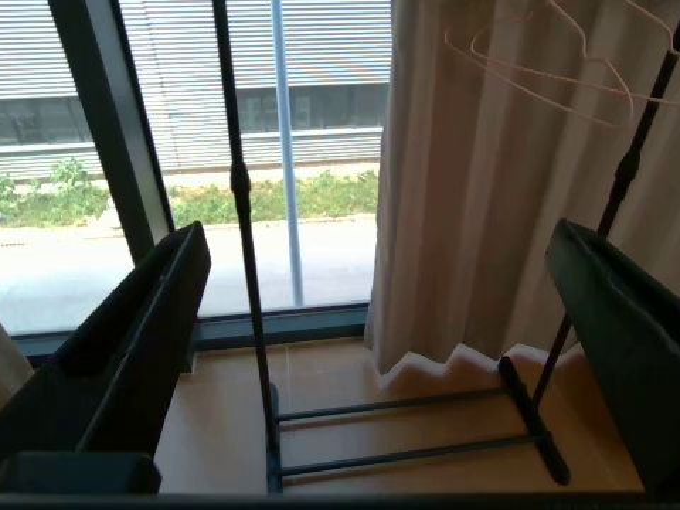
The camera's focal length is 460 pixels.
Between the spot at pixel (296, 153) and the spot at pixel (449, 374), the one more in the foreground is the spot at pixel (296, 153).
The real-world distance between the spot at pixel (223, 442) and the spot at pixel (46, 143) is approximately 0.9 m.
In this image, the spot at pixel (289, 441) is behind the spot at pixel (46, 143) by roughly 0.2 m.
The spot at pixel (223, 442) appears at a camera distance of 1.4 m.
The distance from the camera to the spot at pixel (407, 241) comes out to 1.2 m.
